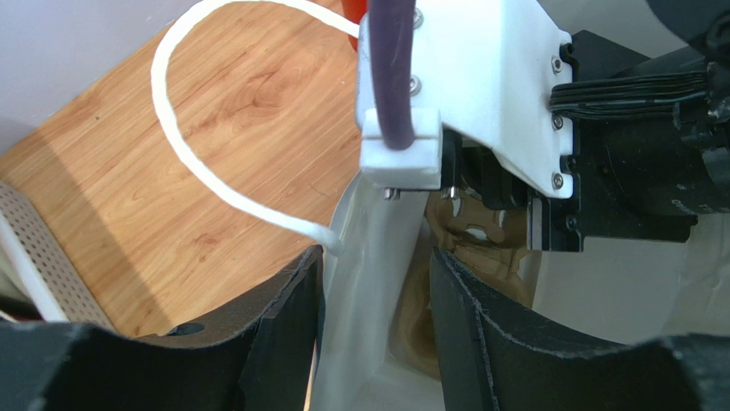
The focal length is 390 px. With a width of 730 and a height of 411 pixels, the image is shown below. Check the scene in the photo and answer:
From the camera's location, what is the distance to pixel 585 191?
0.432 ft

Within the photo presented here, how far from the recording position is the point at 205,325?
2.99 inches

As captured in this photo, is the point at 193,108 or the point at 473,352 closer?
the point at 473,352

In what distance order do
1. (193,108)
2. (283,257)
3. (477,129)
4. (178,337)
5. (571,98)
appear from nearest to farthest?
1. (178,337)
2. (477,129)
3. (571,98)
4. (283,257)
5. (193,108)

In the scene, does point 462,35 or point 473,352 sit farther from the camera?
point 462,35

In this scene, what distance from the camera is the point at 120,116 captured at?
45.4 cm

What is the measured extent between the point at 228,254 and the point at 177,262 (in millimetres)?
55

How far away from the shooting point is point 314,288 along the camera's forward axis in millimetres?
129

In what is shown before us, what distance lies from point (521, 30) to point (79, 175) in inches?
19.38

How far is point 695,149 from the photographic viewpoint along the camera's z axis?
110mm

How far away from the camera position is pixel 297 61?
17.66 inches

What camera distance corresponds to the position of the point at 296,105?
43.8 cm

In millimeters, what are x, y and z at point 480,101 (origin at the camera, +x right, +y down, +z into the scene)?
(30, -27, 102)

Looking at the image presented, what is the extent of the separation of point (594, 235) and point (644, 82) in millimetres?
52

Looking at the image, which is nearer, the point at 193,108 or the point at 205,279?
the point at 205,279

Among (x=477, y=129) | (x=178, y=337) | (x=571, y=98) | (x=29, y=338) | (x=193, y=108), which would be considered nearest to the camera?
(x=29, y=338)

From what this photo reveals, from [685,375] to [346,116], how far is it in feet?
1.370

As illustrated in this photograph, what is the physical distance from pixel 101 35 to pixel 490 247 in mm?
463

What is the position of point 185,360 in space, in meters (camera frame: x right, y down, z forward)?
(-0.021, 0.018, 0.045)

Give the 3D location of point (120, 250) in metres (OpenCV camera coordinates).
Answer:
(-0.260, 0.048, 0.421)

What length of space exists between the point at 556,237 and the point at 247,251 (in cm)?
33.5

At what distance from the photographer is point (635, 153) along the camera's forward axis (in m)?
0.124

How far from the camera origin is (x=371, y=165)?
9.3cm
